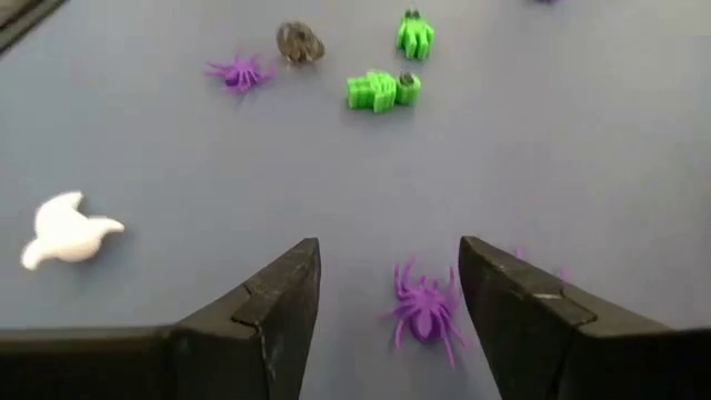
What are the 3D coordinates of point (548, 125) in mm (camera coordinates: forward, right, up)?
(177, 97, 37)

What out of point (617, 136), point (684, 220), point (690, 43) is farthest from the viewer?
point (690, 43)

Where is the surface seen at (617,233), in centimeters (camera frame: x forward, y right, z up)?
(14.3, 10.6, -1.4)

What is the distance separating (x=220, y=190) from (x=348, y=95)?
0.07 metres

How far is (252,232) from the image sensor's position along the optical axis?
5.11 inches

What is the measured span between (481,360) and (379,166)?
82mm

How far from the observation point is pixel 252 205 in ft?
0.45

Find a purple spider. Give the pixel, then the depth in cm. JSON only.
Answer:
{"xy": [423, 309], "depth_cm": 11.8}

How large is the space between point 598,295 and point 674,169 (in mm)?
89

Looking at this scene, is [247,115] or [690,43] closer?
[247,115]

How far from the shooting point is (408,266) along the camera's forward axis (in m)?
0.13

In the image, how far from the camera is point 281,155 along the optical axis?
15.2 centimetres

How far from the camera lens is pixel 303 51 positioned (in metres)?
0.18

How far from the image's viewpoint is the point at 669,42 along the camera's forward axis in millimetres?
237

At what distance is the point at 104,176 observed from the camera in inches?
5.47

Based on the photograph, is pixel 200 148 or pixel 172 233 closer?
pixel 172 233

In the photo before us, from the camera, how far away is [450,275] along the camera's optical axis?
12.6cm

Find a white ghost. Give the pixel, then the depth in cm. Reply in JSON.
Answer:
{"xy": [64, 229], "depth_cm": 11.5}

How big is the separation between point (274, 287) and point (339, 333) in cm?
4.7
